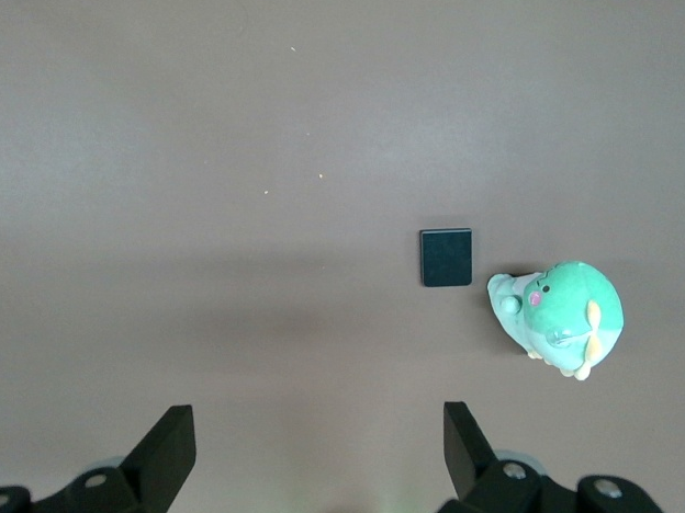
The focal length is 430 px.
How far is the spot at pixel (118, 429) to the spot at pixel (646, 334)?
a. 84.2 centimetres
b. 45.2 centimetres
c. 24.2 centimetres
a. 84.2 centimetres

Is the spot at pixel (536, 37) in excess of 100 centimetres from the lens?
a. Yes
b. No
b. No

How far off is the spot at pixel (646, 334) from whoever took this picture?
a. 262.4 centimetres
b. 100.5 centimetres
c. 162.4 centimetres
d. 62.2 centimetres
d. 62.2 centimetres

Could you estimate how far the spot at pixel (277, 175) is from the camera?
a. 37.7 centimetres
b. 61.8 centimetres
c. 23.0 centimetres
b. 61.8 centimetres

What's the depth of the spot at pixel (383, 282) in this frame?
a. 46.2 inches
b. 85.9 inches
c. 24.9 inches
c. 24.9 inches

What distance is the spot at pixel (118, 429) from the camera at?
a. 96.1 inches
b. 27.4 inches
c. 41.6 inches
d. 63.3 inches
b. 27.4 inches

